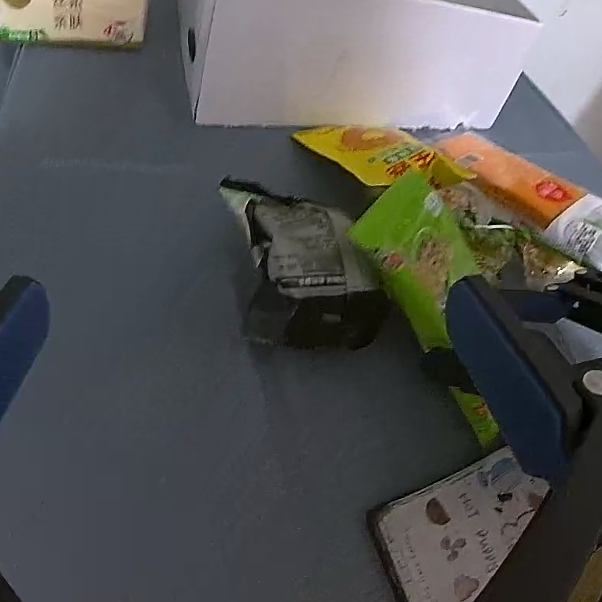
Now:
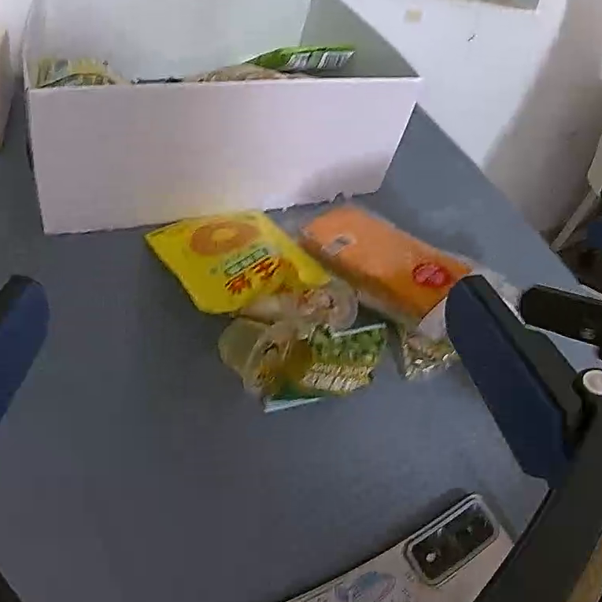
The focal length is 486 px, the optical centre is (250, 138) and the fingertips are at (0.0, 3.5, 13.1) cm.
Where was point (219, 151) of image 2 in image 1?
[367, 63]
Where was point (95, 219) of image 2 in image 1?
[250, 113]
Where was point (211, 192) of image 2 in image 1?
[352, 104]
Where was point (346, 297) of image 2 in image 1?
[481, 201]
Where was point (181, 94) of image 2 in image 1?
out of view
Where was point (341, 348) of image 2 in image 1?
[483, 235]
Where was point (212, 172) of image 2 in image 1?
[357, 84]
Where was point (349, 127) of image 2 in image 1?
[476, 59]
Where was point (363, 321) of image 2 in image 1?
[496, 221]
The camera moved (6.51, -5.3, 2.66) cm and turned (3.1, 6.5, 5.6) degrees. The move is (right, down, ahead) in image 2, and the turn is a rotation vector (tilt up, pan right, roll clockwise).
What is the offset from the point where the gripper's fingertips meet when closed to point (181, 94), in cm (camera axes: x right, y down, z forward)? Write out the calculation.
Same point in image 1: out of view, so can't triangulate
Depth by eye ≈ 28.1 cm
Right of the camera = (x - centre x) · depth / focal length = (181 - 250) · 28.1 / 486 = -4.0 cm
Down from the camera = (y - centre y) · depth / focal length = (94 - 138) · 28.1 / 486 = -2.5 cm
From the fingertips = (right, down, depth) - fingertips = (-4.0, -2.5, 28.1) - (0.0, 3.5, 13.1) = (-4.0, -6.0, 15.0) cm
Between the fingers? no
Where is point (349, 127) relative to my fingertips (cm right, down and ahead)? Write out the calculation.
Same point in image 1: (476, 59)
Lens distortion: too large to triangulate
Depth by eye ≈ 35.0 cm
Right of the camera = (x - centre x) · depth / focal length = (349 - 250) · 35.0 / 486 = 7.1 cm
Down from the camera = (y - centre y) · depth / focal length = (127 - 138) · 35.0 / 486 = -0.8 cm
From the fingertips = (right, down, depth) - fingertips = (7.1, -0.8, 35.0) - (0.0, 3.5, 13.1) = (7.1, -4.3, 21.9) cm
Between the fingers? no
